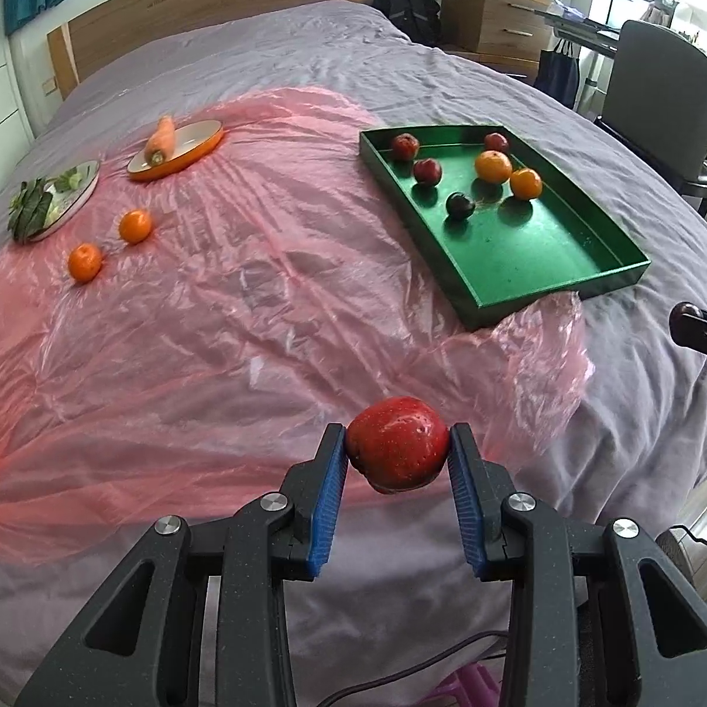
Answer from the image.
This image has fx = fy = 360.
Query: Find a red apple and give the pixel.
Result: (x=397, y=450)
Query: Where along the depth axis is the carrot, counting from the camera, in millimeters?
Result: 389 millimetres.
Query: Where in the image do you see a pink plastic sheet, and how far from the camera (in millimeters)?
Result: (x=218, y=309), 264 millimetres
